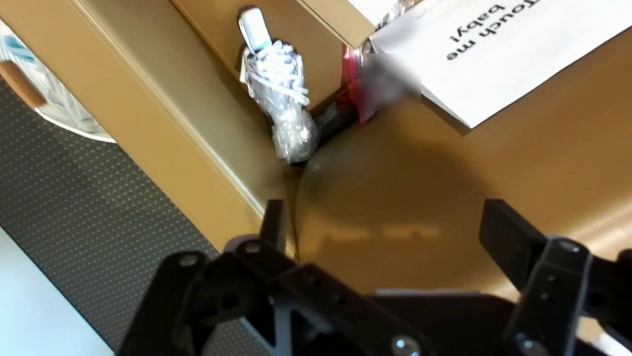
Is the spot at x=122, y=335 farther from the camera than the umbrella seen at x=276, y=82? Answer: Yes.
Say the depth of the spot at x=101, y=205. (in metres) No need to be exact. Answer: 1.28 metres.
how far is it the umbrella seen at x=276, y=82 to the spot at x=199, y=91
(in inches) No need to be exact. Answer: 5 inches.
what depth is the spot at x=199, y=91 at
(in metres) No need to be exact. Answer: 0.55 metres.
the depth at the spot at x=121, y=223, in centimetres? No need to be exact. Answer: 130 centimetres.
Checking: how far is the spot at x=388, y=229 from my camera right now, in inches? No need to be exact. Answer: 17 inches.
